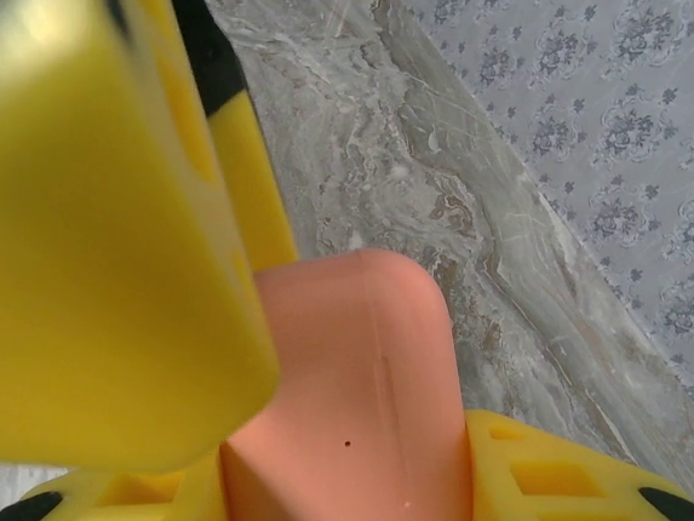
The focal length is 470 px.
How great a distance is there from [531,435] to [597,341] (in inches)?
16.34

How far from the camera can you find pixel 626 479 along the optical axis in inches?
2.67

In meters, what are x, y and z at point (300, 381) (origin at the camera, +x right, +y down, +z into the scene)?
(-0.007, 0.019, 0.076)

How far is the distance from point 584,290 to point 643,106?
0.182m

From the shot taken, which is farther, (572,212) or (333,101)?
(572,212)

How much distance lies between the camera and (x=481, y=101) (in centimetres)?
59.6

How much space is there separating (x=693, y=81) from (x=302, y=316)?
480 millimetres

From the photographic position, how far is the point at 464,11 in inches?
23.38

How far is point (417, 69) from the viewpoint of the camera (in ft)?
1.887

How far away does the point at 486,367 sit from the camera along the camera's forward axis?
15.08 inches

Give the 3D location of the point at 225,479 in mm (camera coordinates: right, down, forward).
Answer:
(-20, 36, 77)

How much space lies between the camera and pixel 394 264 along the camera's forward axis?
0.081m

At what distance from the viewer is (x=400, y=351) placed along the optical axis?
77mm

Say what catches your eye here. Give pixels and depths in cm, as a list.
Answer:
- case [359,393]: 7.6 cm

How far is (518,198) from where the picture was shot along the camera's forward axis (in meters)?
0.512

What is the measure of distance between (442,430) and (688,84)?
47.3 cm

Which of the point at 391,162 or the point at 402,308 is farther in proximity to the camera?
the point at 391,162

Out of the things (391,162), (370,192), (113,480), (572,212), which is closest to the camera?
(113,480)
